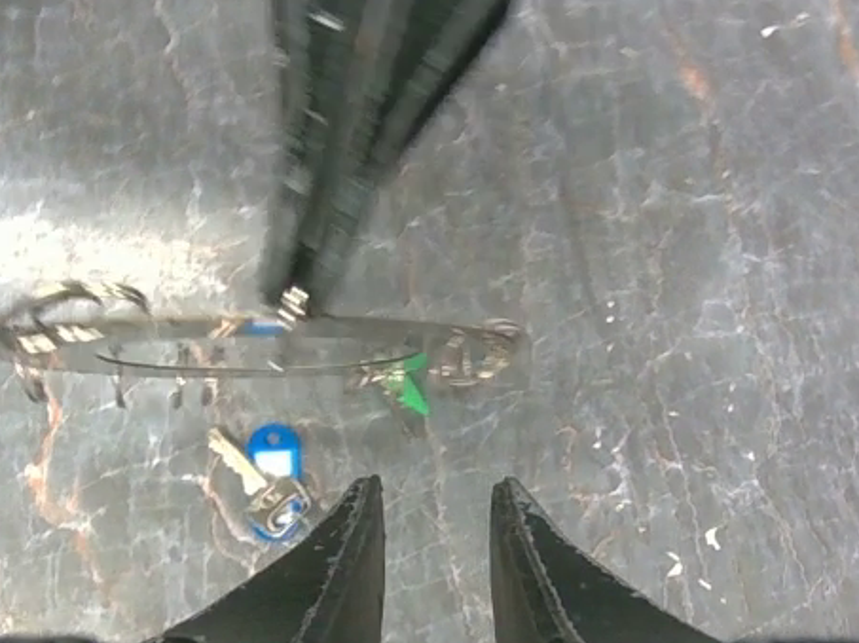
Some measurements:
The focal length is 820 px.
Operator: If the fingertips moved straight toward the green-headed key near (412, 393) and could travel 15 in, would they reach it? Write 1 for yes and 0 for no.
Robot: 1
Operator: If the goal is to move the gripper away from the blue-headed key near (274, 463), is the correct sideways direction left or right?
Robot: right
